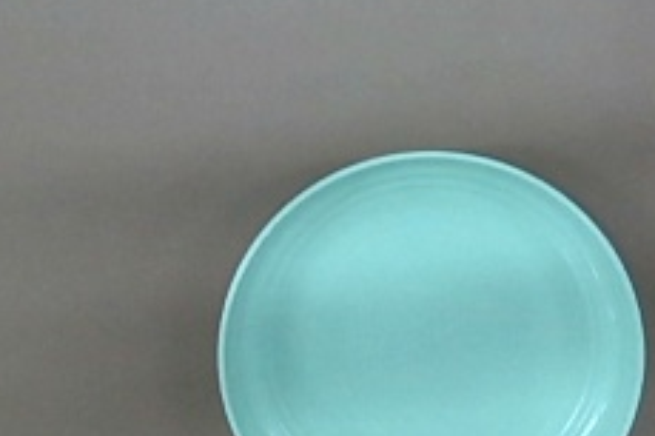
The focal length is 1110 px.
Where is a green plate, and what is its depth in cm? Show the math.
Position in the image: (428, 343)
Edges: (220, 356), (642, 356)
Size in the image = 642 − 220 = 422 px
Actual size ≈ 19.6 cm
Depth = focal length × actual size ÷ size in the image = 1110 × 19.6 ÷ 422 = 51.6 cm
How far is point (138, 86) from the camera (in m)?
0.519
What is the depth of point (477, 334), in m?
0.530
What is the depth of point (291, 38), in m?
0.517
